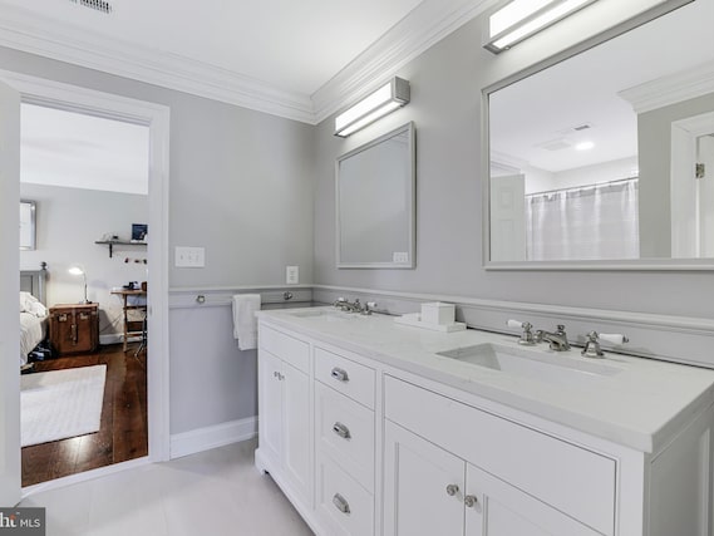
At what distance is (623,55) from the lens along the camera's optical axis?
1087 mm

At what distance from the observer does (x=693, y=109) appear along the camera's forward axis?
96cm

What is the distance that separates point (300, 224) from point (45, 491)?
79.1 inches

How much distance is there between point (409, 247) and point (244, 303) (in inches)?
44.5

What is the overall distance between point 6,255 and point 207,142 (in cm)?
115

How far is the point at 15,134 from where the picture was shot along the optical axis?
5.71ft

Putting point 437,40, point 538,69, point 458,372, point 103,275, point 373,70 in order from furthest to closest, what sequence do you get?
point 103,275 → point 373,70 → point 437,40 → point 538,69 → point 458,372

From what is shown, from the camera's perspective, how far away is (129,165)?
4.42 meters

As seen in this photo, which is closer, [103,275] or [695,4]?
[695,4]

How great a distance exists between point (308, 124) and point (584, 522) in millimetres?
2637

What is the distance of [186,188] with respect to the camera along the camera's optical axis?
2216mm

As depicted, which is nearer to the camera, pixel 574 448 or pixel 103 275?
pixel 574 448

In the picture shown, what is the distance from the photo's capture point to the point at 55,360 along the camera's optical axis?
176 inches

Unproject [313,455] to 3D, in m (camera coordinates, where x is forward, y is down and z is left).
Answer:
(1.51, 0.76, 0.18)

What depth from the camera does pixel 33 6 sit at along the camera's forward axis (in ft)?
5.60

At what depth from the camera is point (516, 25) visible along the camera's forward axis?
4.24ft

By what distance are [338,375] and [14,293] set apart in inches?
63.4

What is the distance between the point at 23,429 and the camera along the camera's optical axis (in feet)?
8.22

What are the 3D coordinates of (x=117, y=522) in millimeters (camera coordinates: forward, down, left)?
(1628, 1120, 1054)

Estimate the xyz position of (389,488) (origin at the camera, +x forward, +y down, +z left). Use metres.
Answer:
(1.11, 0.66, -0.10)

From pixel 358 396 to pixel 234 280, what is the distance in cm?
145

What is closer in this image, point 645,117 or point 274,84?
point 645,117

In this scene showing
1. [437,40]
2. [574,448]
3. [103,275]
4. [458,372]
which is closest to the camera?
[574,448]
